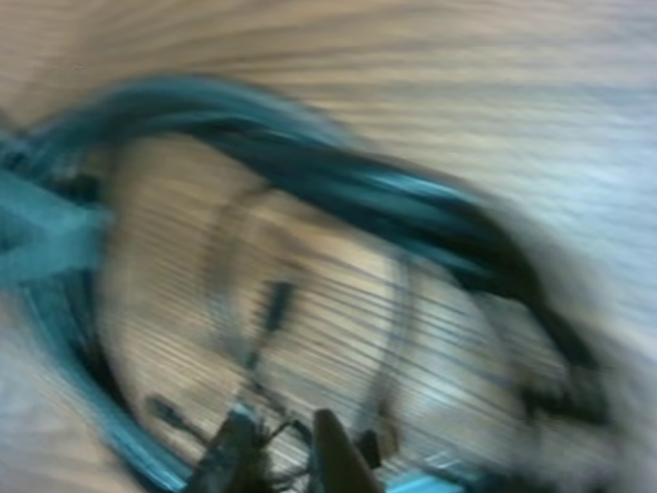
whats closer to the camera the spot at 433,72 or the spot at 163,218 spot at 433,72
Is it more than 680 mm from the camera to the spot at 128,258? no
Find the difference in distance from the camera, the spot at 204,283 versus the spot at 481,155. Use mm. No need to be exact. Digits only. 51
Find the depth of the spot at 171,62. Use mm. No need to be exact. Digits only. 317
How much distance separates the camera from the spot at 326,68? Use mm. No need to be exact. Digits only. 276
